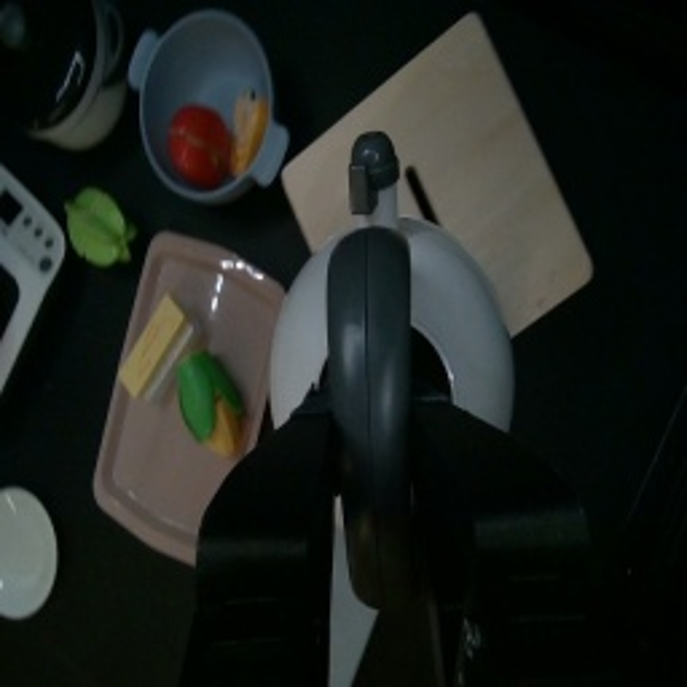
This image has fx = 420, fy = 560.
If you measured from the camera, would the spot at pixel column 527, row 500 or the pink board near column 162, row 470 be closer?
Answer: It looks like the spot at pixel column 527, row 500 is nearer.
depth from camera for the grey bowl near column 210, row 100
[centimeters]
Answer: That's 41.0 cm.
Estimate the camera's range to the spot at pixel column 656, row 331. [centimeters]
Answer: Roughly 35.1 cm.
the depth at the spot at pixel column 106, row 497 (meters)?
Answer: 0.422 m, roughly.
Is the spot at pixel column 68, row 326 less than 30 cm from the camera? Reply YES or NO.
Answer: NO
